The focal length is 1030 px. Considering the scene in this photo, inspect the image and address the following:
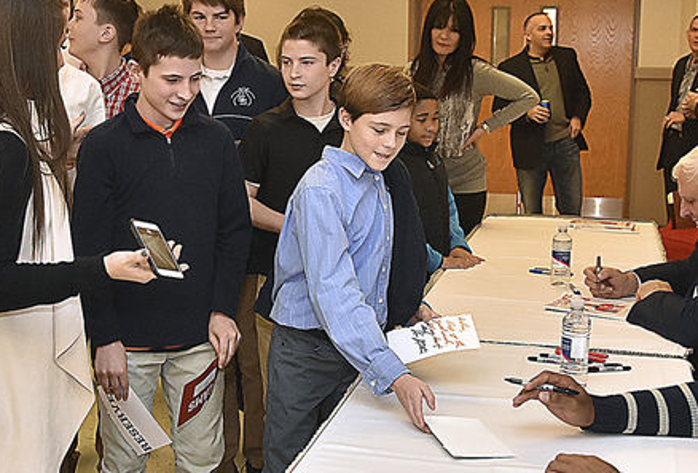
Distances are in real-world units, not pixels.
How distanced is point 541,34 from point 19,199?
4836 mm

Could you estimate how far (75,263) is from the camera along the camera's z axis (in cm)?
191

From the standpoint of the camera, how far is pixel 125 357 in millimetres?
2359

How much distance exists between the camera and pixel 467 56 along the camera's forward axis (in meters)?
4.22

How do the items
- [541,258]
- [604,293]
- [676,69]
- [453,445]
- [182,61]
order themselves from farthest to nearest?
[676,69] → [541,258] → [604,293] → [182,61] → [453,445]

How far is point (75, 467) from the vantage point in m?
3.31

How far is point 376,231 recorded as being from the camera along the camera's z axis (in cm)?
232

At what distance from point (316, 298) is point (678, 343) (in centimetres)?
104

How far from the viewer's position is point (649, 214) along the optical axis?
8286 mm

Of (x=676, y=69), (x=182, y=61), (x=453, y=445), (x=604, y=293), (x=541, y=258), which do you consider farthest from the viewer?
(x=676, y=69)

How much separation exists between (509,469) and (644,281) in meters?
1.73

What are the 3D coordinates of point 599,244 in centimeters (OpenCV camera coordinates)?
(105, 3, 426)

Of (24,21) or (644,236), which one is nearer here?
(24,21)

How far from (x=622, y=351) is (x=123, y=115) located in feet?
4.39

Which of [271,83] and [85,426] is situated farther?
[85,426]

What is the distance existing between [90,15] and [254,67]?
21.5 inches

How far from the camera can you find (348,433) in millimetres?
1912

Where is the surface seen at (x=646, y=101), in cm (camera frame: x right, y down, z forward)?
(236, -107, 809)

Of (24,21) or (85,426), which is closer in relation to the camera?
(24,21)

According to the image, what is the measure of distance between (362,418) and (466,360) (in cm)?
49

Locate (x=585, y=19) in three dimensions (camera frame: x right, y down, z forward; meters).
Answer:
(1.96, -1.79, 8.47)

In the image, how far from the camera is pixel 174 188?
2433 millimetres

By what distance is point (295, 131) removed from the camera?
2978 mm
